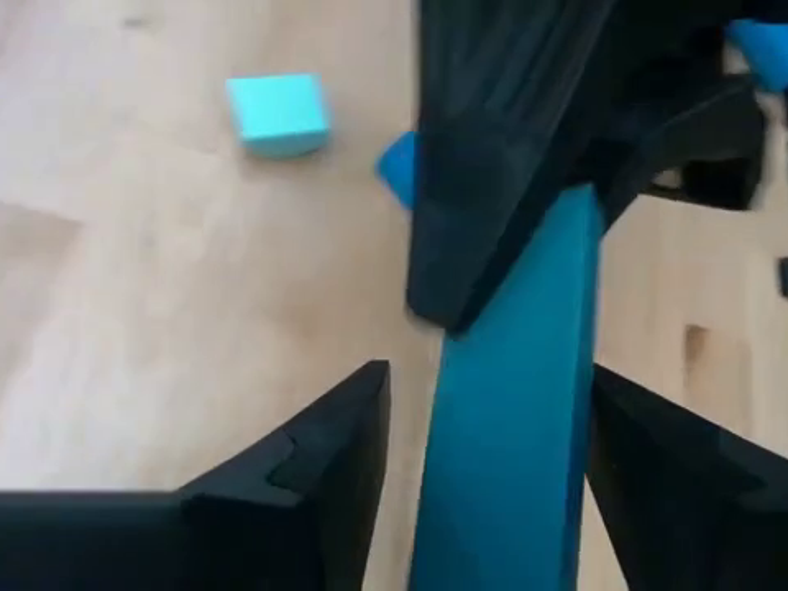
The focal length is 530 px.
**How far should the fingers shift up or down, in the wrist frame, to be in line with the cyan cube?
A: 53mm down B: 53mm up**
B

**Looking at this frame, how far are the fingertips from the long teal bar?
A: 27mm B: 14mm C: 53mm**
A

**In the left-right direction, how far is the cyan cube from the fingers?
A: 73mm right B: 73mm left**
B

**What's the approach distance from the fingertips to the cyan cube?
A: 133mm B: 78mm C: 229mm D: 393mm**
A

